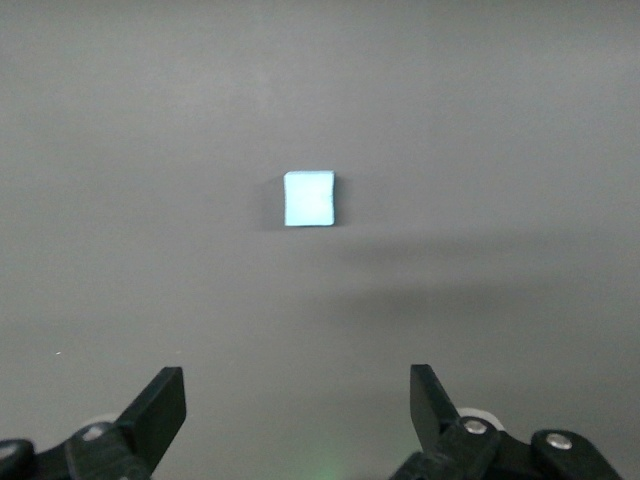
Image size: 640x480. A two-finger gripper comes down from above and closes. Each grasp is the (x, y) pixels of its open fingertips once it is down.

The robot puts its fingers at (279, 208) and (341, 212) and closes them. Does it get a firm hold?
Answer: Yes

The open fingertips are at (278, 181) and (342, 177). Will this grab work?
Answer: Yes

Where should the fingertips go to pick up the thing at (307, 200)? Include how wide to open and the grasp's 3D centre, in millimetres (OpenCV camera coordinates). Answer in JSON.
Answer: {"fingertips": [[280, 197], [340, 197]], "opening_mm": 77, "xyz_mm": [-17, -60, 499]}

